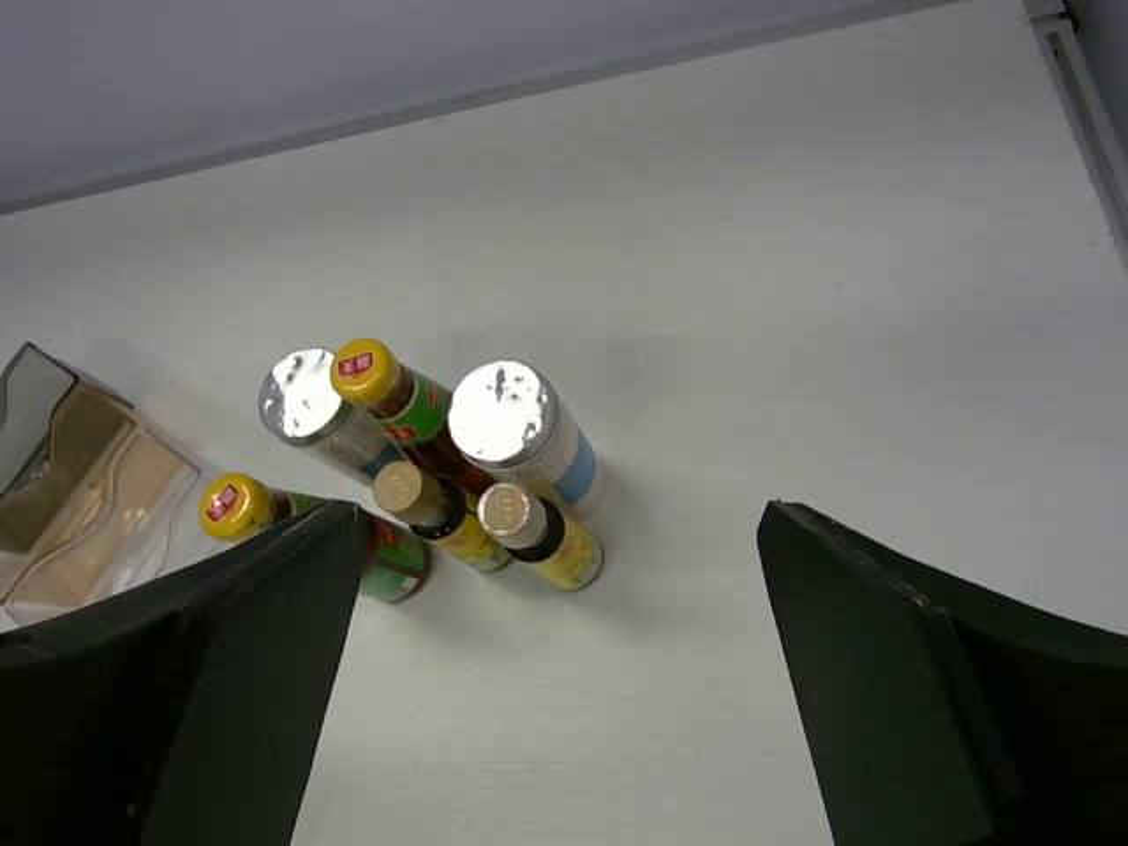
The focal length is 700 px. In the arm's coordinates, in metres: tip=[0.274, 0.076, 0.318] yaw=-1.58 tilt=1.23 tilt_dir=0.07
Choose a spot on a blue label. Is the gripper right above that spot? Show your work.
Blue label: at (573, 485)
Where the gripper would land: (686, 630)
Error right in the image ≈ -0.055 m
Error up in the image ≈ 0.078 m
Image right, in the arm's axes = (cos(yaw), sin(yaw)) = (cos(-1.58), sin(-1.58)) = (-0.009, -1.000)
Image up, in the arm's axes = (-sin(yaw), cos(yaw)) = (1.000, -0.009)
Move = error right × image right + error up × image up = -0.055 × (-0.009, -1.000) + 0.078 × (1.000, -0.009) = (0.078, 0.054) m
New position = tip + move = (0.274, 0.076) + (0.078, 0.054) = (0.352, 0.130) m
Distance to move = √(0.078² + 0.054²) = 0.095 m
Lined up (within 0.02 m)? 0.095 ≥ 0.02, so no
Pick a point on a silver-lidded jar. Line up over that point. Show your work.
Silver-lidded jar: at (304, 413)
Where the gripper would land: (686, 630)
Error right in the image ≈ -0.189 m
Error up in the image ≈ 0.108 m
Image right, in the arm's axes = (cos(yaw), sin(yaw)) = (cos(-1.58), sin(-1.58)) = (-0.009, -1.000)
Image up, in the arm's axes = (-sin(yaw), cos(yaw)) = (1.000, -0.009)
Move = error right × image right + error up × image up = -0.189 × (-0.009, -1.000) + 0.108 × (1.000, -0.009) = (0.110, 0.188) m
New position = tip + move = (0.274, 0.076) + (0.110, 0.188) = (0.384, 0.264) m
Distance to move = √(0.110² + 0.188²) = 0.218 m
Lined up before moving (within 0.02 m)? 0.218 ≥ 0.02, so no
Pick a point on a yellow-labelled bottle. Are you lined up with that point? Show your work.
Yellow-labelled bottle: at (526, 524)
Where the gripper would land: (686, 630)
Error right in the image ≈ -0.059 m
Error up in the image ≈ 0.038 m
Image right, in the arm's axes = (cos(yaw), sin(yaw)) = (cos(-1.58), sin(-1.58)) = (-0.009, -1.000)
Image up, in the arm's axes = (-sin(yaw), cos(yaw)) = (1.000, -0.009)
Move = error right × image right + error up × image up = -0.059 × (-0.009, -1.000) + 0.038 × (1.000, -0.009) = (0.039, 0.059) m
New position = tip + move = (0.274, 0.076) + (0.039, 0.059) = (0.313, 0.135) m
Distance to move = √(0.039² + 0.059²) = 0.071 m
Lined up (within 0.02 m)? 0.071 ≥ 0.02, so no
